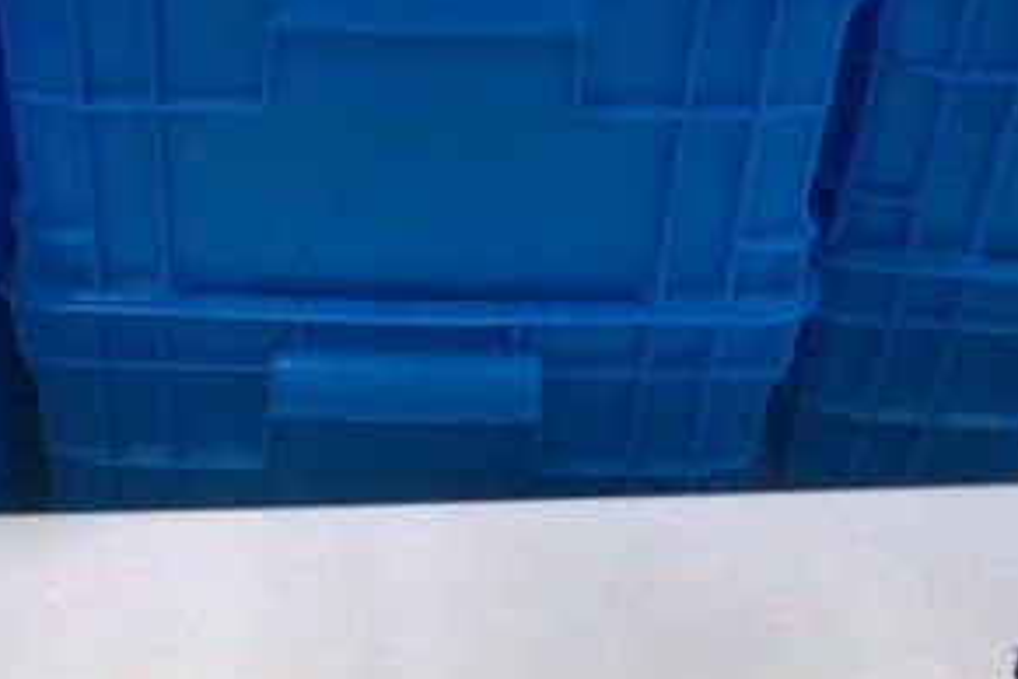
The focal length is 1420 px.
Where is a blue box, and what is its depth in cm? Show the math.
Pixel: (463, 78)
Edges: (1, 1), (855, 1)
Size in pixels = 855 - 1 = 854 px
True size ≈ 28.7 cm
Depth = focal length * true size / size in pixels = 1420 * 28.7 / 854 = 47.7 cm
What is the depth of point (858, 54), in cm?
54.1
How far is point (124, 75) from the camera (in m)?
0.489
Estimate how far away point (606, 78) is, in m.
0.489
